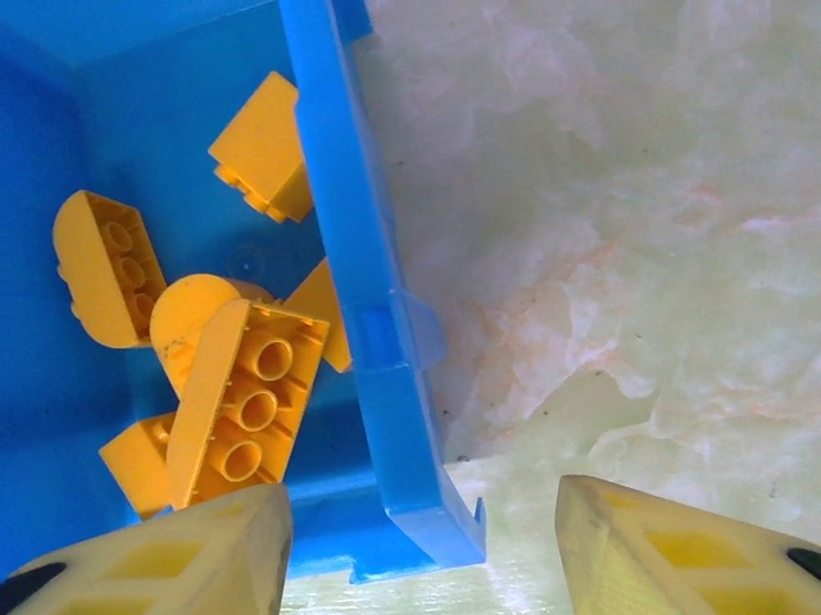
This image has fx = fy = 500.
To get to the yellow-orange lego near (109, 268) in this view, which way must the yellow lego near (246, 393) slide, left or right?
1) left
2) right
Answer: 1
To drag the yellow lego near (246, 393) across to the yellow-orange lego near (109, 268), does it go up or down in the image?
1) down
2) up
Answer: 2
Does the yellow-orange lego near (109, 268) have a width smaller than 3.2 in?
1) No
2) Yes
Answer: 2
